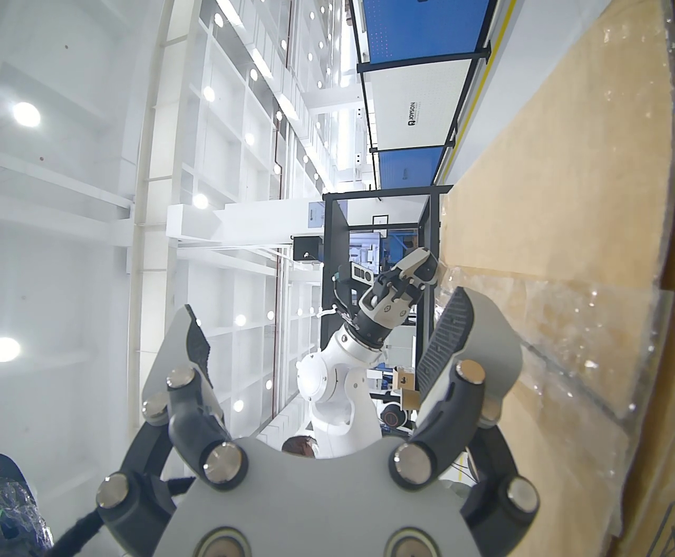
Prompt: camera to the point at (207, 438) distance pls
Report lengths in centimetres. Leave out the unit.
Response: 6.0

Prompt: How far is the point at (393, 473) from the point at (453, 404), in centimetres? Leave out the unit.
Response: 2.5

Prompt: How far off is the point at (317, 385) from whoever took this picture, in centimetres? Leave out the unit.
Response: 39.3

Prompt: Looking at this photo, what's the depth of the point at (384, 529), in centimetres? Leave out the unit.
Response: 4.5

